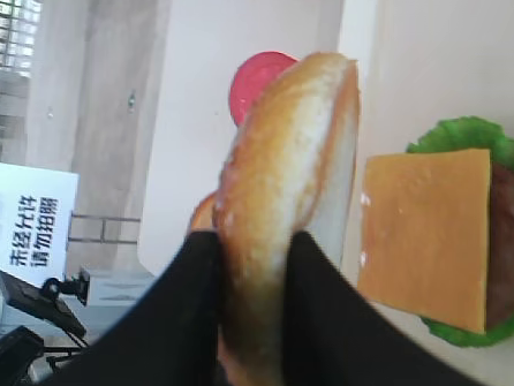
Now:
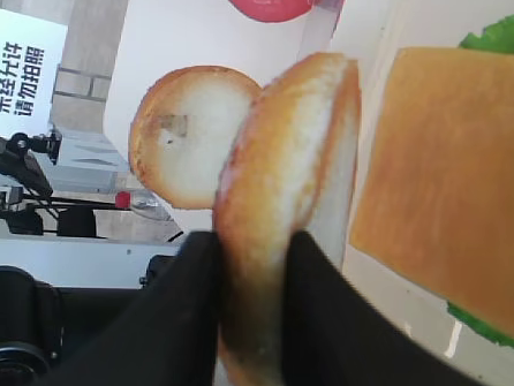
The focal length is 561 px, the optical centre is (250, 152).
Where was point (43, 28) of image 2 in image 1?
[55, 178]
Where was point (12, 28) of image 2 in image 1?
[26, 181]
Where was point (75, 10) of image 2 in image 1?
[78, 158]
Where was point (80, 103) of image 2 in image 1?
[93, 247]
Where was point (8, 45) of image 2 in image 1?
[23, 198]
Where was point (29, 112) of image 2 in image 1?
[45, 262]
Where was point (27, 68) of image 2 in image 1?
[41, 219]
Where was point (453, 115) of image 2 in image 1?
[405, 195]
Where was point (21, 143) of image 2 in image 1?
[53, 287]
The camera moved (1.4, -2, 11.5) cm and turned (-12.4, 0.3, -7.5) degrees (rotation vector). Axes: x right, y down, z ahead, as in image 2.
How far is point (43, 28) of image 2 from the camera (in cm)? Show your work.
Match in image 1: (55, 178)
Lens distortion: small
Without the rotation = (55, 178) rotated by (12.4, -0.3, 7.5) degrees = (54, 29)
Parallax in x = 54 - 43 = 11 px
Pixels from centre = 54 - 250 = -196 px
Depth = (focal length * move right - pixels from centre * move ahead) / parallax = (561 * 1.4 - (-196) * 11.5) / 11 = (785.4 - (-2254)) / 11 = 3039.4 / 11 = 276.3 cm
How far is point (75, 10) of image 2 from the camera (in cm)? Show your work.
Match in image 1: (78, 158)
Lens distortion: small
Without the rotation = (78, 158) rotated by (12.4, -0.3, 7.5) degrees = (79, 12)
Parallax in x = 79 - 75 = 4 px, too small to triangulate
Depth ~ 407.0 cm
